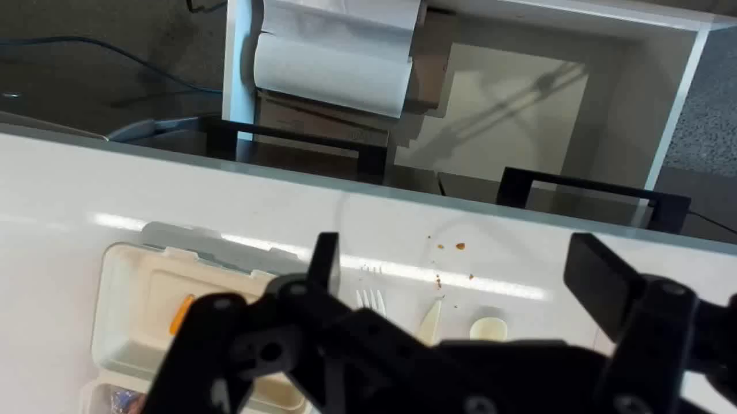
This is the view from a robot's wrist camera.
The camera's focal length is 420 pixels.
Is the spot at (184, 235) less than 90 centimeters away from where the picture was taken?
Yes.

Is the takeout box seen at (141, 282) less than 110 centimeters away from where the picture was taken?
Yes.

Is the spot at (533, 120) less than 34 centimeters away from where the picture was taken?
No.

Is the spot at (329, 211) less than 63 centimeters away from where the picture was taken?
Yes.

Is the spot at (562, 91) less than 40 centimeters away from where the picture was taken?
No.

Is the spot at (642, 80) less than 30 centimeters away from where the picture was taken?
No.

